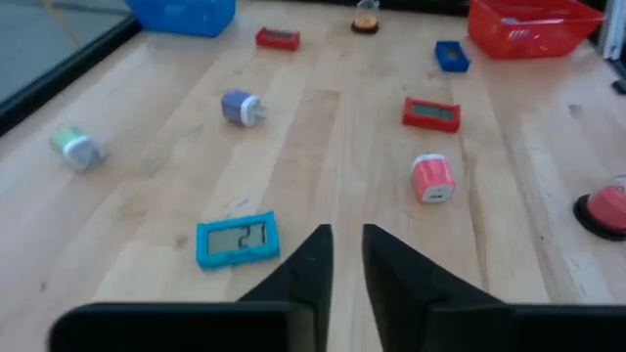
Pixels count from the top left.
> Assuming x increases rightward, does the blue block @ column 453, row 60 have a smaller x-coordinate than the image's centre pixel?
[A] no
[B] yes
[A]
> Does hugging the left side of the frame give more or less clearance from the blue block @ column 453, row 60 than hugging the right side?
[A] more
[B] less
[A]
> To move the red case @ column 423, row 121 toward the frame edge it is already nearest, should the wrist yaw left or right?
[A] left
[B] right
[A]
